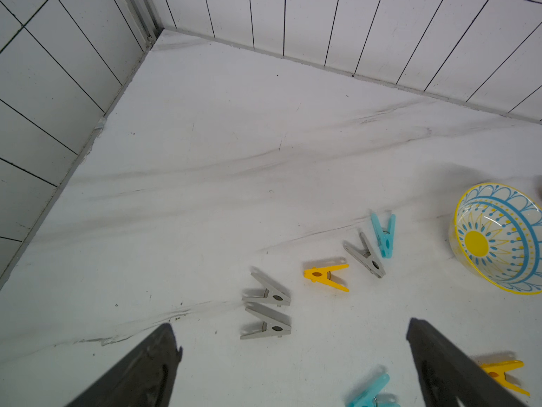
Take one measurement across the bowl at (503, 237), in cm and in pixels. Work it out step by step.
Physical size ≈ 10.7 cm
Opposite edges: (486, 279), (530, 199)
Size in pixels = sqrt((530 - 486)^2 + (279 - 199)^2) = 91 px
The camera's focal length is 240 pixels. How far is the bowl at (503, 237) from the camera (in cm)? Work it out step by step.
Distance from the camera = focal length * physical size / size in pixels = 240 * 10.7 / 91 = 28.2 cm
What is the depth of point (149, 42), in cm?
44.8
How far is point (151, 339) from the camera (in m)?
0.081
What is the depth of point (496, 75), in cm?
37.8
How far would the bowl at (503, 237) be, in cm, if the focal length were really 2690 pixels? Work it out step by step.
Distance from the camera = focal length * physical size / size in pixels = 2690 * 10.7 / 91 = 316.3 cm
